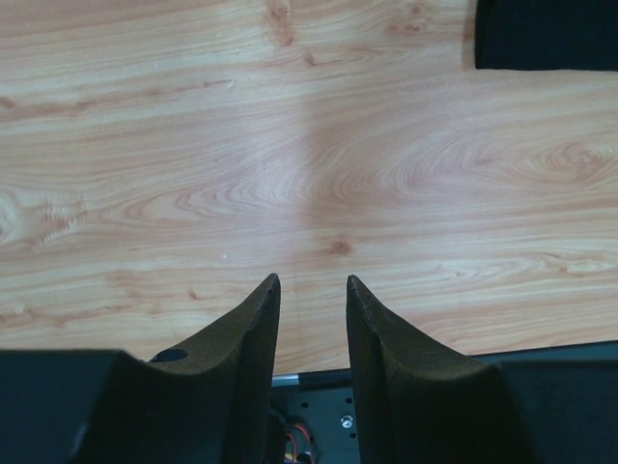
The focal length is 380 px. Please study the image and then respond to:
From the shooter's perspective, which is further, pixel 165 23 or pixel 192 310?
pixel 192 310

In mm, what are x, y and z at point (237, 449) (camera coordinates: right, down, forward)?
(-15, 40, 70)

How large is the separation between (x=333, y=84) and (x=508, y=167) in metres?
0.146

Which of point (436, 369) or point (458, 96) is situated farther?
point (458, 96)

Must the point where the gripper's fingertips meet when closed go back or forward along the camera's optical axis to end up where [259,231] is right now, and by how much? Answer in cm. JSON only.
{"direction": "forward", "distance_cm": 15.2}

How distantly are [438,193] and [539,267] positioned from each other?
0.108 m

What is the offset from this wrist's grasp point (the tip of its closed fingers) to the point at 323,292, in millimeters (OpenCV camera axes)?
(7, 28, 168)

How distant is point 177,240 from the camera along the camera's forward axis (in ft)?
0.996

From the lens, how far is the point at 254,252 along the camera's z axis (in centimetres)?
30.6

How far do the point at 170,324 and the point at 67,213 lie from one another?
0.403 ft

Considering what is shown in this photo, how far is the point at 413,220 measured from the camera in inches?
11.70

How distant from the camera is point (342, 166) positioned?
0.935ft

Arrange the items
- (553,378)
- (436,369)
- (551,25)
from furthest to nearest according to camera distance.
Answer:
(551,25) → (436,369) → (553,378)

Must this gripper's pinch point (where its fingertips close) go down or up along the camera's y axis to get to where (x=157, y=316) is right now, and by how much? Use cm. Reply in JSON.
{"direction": "down", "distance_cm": 5.0}

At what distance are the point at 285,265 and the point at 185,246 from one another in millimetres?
82

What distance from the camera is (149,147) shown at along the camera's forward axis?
281 millimetres

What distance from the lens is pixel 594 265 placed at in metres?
0.307

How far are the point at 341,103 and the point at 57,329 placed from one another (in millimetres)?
310

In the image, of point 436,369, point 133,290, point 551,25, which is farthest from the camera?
point 133,290

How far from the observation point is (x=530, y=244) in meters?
0.302

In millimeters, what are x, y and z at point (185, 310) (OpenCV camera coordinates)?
(-111, 65, 323)

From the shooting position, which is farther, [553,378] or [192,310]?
[192,310]

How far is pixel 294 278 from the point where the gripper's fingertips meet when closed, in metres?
0.166

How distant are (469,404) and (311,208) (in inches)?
10.19

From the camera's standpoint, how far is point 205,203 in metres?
0.294

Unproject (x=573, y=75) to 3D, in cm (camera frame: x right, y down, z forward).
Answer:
(18.3, -11.2, 26.4)

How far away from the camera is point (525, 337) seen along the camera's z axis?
1.077 ft
